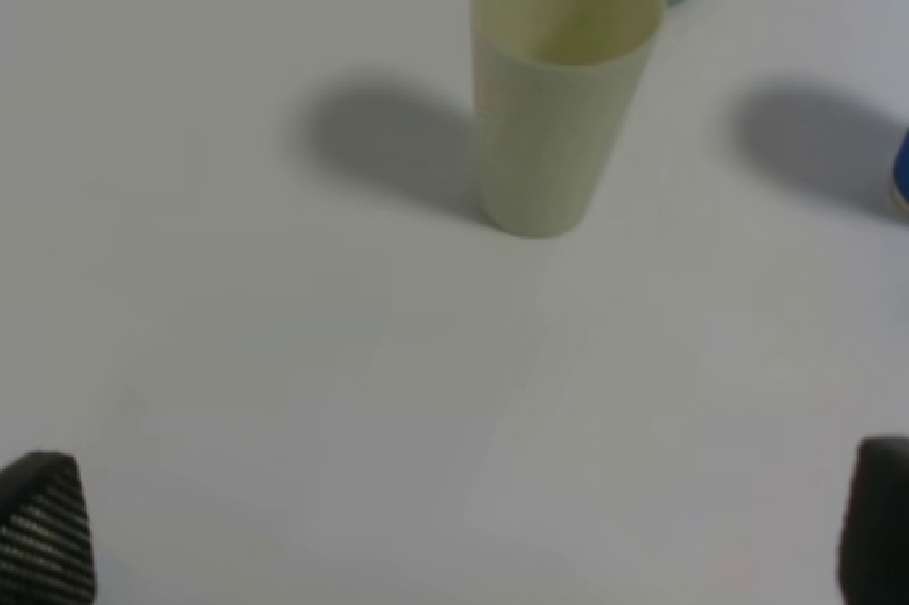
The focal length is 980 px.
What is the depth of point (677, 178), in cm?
39.2
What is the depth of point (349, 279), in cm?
35.9
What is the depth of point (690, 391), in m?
0.331
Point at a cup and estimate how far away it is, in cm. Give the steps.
Position in the image: (565, 12)
Opposite edges: (474, 55), (623, 114)
Size in pixels = sqrt((623 - 474)^2 + (114 - 55)^2) = 160 px
True size: about 5.2 cm
Depth = focal length * true size / size in pixels = 980 * 5.2 / 160 = 31.9 cm
